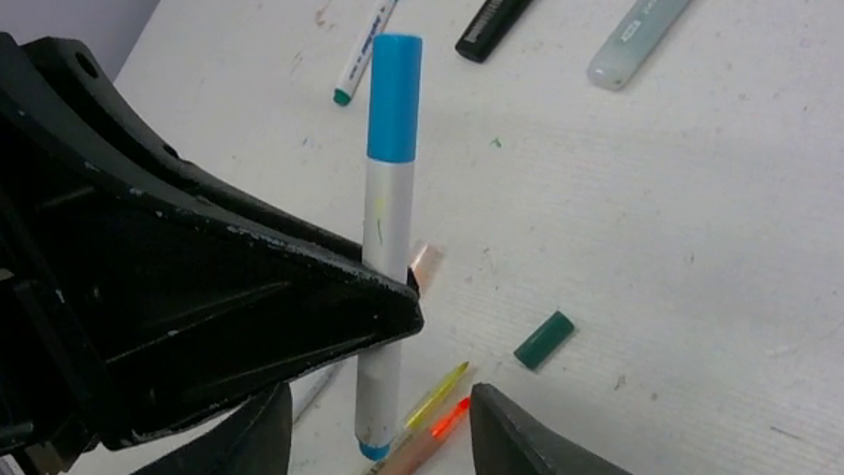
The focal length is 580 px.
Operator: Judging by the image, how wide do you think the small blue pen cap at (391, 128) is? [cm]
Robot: 1.1
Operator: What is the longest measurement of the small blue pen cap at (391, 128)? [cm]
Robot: 2.9
